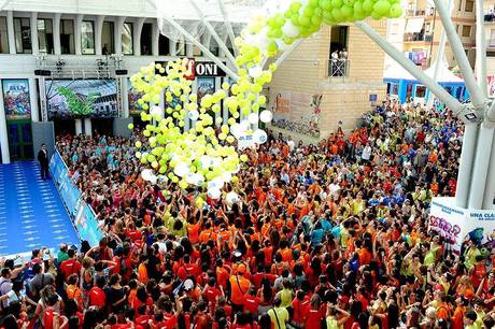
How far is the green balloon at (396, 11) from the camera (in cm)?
700.8
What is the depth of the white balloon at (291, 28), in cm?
784.0
